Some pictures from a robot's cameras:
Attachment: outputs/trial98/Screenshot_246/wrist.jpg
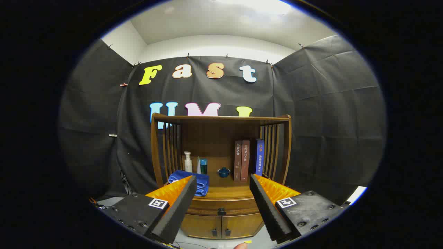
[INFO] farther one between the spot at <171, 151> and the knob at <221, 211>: the spot at <171, 151>
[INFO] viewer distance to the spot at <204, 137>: 28.3 inches
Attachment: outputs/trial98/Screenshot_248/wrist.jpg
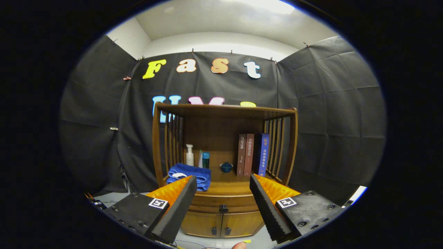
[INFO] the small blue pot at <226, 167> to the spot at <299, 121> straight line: 32.1 inches
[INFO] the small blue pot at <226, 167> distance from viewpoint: 23.3 inches
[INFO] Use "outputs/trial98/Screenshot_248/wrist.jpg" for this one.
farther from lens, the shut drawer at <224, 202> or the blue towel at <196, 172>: the blue towel
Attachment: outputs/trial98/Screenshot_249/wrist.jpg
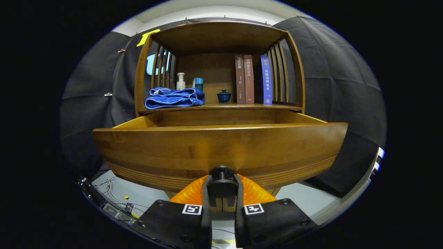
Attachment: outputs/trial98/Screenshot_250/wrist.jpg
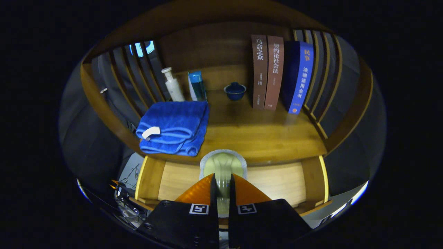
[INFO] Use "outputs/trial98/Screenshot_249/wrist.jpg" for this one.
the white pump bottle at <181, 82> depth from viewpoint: 18.2 inches
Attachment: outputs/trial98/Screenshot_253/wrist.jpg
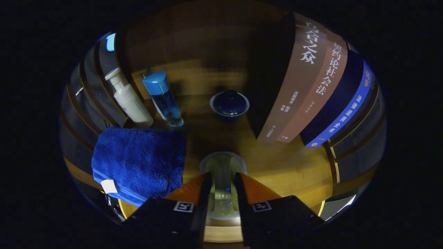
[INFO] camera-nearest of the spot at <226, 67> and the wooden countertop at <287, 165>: the wooden countertop at <287, 165>
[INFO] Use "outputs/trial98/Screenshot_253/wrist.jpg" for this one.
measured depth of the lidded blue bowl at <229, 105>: 7.8 inches
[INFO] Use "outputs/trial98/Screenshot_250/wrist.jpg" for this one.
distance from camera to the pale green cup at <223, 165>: 5.6 inches
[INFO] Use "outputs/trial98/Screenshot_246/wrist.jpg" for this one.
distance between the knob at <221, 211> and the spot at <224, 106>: 38.1 inches
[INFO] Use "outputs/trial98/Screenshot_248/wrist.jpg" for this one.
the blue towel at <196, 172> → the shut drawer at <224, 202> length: 7.6 inches
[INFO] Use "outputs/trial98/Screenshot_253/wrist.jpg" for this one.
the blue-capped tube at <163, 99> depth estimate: 6.1 inches
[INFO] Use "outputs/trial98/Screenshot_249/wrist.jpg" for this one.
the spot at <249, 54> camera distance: 20.8 inches
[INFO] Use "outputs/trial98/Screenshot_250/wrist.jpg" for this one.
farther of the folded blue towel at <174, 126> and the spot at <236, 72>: the spot at <236, 72>
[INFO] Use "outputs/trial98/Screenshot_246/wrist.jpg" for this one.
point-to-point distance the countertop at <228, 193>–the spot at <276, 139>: 14.6 inches
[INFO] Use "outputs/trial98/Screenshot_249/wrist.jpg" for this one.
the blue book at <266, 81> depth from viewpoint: 16.6 inches
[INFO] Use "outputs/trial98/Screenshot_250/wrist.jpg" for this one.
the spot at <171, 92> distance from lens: 13.1 inches
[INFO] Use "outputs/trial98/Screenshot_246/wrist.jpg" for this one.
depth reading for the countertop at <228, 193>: 17.2 inches
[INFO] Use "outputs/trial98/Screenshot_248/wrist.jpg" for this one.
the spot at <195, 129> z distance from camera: 27.7 inches
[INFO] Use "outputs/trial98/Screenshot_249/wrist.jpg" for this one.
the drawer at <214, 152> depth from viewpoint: 5.0 inches
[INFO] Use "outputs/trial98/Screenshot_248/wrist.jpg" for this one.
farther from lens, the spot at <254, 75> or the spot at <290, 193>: the spot at <254, 75>
